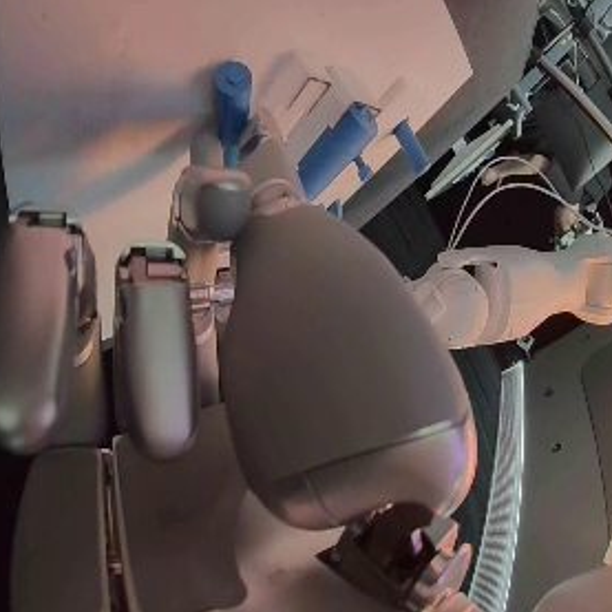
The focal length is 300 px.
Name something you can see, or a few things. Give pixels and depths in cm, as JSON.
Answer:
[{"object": "small blue peg", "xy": [230, 100], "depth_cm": 9.7}]

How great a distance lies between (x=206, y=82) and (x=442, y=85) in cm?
26.9

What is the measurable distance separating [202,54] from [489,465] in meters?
3.009

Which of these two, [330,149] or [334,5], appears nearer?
[334,5]

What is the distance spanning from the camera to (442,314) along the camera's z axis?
37.4cm

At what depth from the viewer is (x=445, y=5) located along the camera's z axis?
0.141 meters

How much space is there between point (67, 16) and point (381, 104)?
0.213 m

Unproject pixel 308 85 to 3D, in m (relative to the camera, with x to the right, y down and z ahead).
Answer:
(0.003, -0.077, 0.115)

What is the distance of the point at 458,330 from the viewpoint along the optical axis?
373 mm

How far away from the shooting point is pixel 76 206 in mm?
104

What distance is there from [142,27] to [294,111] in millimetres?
81

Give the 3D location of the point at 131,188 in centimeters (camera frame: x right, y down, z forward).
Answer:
(-8.3, -4.2, 12.1)

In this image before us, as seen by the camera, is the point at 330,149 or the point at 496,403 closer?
the point at 330,149

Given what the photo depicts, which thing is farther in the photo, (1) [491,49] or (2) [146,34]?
(1) [491,49]

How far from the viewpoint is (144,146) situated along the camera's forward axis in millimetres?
104

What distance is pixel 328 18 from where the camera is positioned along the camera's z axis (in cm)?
10.3

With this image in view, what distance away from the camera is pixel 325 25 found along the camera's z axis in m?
0.106

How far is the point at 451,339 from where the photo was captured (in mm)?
376
